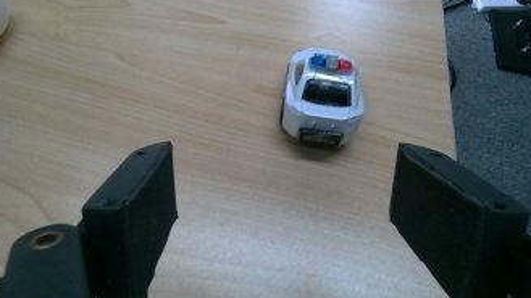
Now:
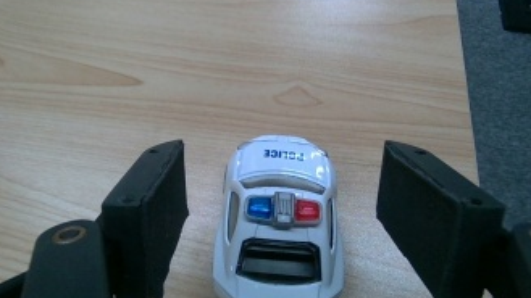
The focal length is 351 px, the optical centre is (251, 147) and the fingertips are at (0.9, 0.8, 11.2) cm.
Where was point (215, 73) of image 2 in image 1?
[275, 21]
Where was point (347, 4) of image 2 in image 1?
out of view
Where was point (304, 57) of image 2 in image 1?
[334, 17]
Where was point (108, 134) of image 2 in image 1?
[205, 49]
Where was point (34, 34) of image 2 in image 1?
out of view
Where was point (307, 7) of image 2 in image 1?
out of view
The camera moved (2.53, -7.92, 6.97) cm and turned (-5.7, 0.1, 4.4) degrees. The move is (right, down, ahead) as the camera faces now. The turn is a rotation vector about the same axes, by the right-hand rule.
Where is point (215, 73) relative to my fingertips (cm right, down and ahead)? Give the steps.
Match in image 1: (275, 21)
Lens distortion: small
With the camera's turn undone = (275, 21) rotated by (5.7, -0.1, -4.4) degrees = (264, -22)
Parallax in y = -22 - 73 = -95 px
Pixels from centre = -22 - 147 = -169 px
Depth = (focal length * move down - pixels from centre * move ahead) / parallax = (351 * (-7.92) - (-169) * 6.97) / (-95) = (-2779.92 - (-1177.93)) / (-95) = -1601.99 / (-95) = 16.9 cm
Right of the camera = (x - centre x) * depth / focal length = (215 - 251) * 16.9 / 351 = -1.7 cm
Down from the camera = (y - centre y) * depth / focal length = (73 - 147) * 16.9 / 351 = -3.6 cm
From the fingertips = (right, down, depth) - fingertips = (-1.7, -3.6, 16.9) - (0.9, 0.8, 11.2) = (-2.6, -4.4, 5.7) cm
Would closing now pinch that exact spot? no
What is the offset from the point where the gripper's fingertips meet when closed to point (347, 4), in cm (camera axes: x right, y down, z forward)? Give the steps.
Match in image 1: out of view, so can't triangulate
Depth by eye ~ 19.1 cm
Right of the camera = (x - centre x) * depth / focal length = (347 - 251) * 19.1 / 351 = 5.2 cm
Down from the camera = (y - centre y) * depth / focal length = (4 - 147) * 19.1 / 351 = -7.8 cm
From the fingertips = (right, down, depth) - fingertips = (5.2, -7.8, 19.1) - (0.9, 0.8, 11.2) = (4.3, -8.6, 7.9) cm
Would closing now pinch that exact spot? no
